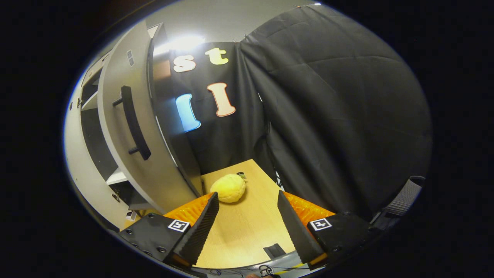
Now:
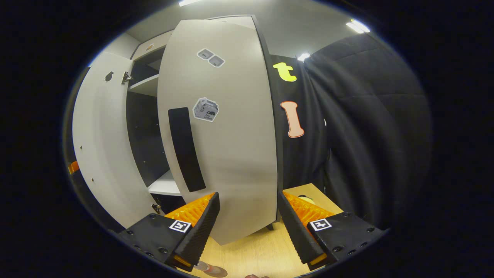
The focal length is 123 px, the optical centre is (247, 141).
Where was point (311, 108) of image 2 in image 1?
[244, 86]
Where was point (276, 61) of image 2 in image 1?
[209, 48]
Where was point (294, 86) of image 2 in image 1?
[226, 68]
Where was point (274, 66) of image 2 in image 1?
[206, 53]
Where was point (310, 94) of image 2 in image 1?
[243, 72]
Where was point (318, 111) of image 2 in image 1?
[252, 87]
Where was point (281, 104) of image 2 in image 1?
[208, 87]
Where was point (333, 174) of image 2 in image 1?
[276, 148]
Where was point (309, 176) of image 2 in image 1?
[250, 152]
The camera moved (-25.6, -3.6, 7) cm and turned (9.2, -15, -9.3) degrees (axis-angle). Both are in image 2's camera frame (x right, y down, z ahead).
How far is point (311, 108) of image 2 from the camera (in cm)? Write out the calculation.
In image 1: (244, 86)
Lens distortion: too large to triangulate
Estimated depth: about 94.6 cm
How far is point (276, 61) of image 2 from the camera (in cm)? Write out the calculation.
In image 1: (209, 48)
Lens distortion: too large to triangulate
Estimated depth: about 94.0 cm
